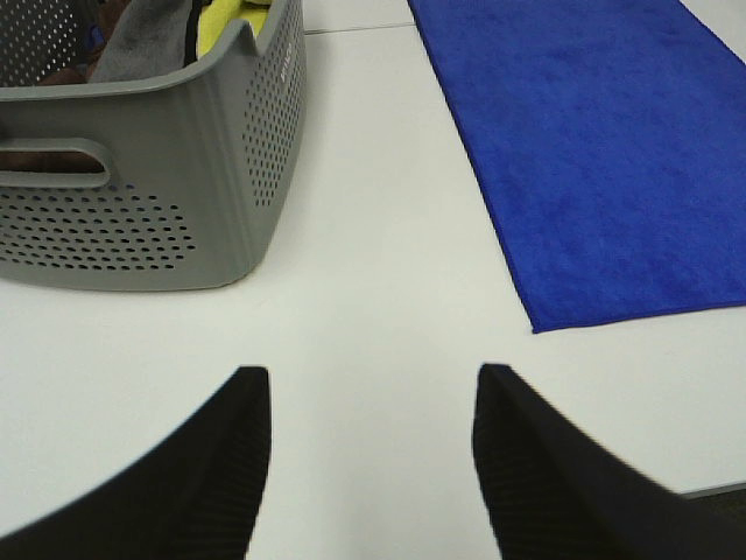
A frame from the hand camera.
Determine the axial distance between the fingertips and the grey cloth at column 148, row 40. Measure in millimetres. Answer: 354 millimetres
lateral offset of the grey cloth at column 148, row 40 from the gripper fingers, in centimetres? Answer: 15.8 centimetres to the left
